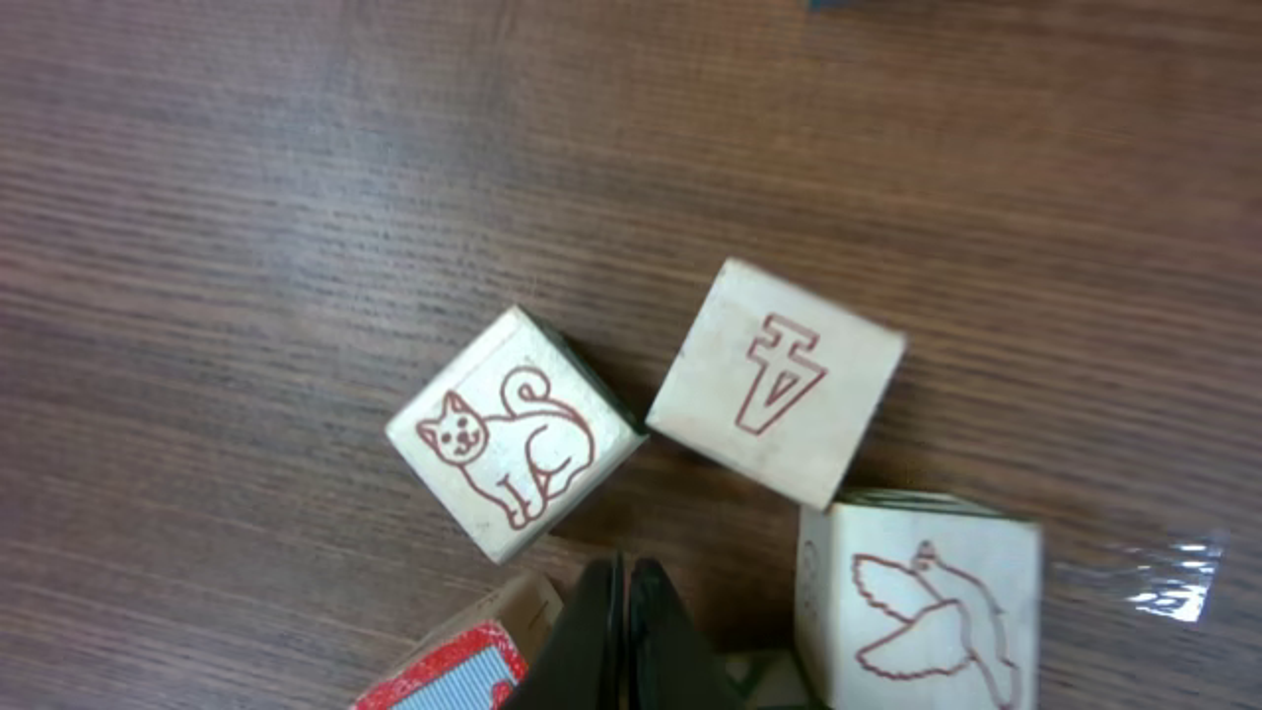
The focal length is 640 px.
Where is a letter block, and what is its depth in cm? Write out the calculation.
Location: (775, 381)
Edges: (685, 339), (866, 426)
Size in pixels = sqrt((866 - 685)**2 + (426 - 339)**2) = 201 px
Actual size ~ 3.0 cm
Depth = focal length * actual size / size in pixels = 640 * 3.0 / 201 = 9.6 cm
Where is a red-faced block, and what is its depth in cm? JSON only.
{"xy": [444, 677], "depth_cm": 9.8}
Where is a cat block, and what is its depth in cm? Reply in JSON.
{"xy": [517, 446], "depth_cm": 10.1}
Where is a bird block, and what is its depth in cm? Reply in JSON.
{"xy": [923, 602], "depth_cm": 9.3}
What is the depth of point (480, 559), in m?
0.131
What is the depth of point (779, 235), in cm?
13.0
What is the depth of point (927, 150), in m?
0.128
